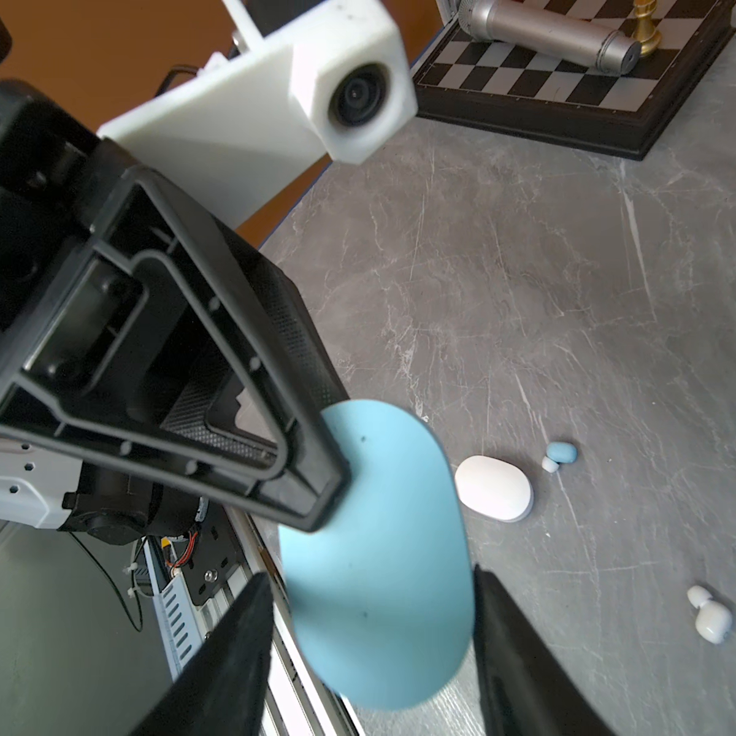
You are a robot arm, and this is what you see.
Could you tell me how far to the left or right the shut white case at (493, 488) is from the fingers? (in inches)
right by 3.6 inches
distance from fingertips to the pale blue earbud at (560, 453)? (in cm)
26.5 centimetres
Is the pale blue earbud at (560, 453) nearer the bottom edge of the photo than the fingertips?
no
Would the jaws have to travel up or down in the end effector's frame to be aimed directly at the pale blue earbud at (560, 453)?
down
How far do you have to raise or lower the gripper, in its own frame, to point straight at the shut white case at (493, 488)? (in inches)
down by 5.4 inches
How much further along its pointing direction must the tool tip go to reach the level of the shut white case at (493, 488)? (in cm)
18.1 centimetres
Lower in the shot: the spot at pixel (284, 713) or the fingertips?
the spot at pixel (284, 713)
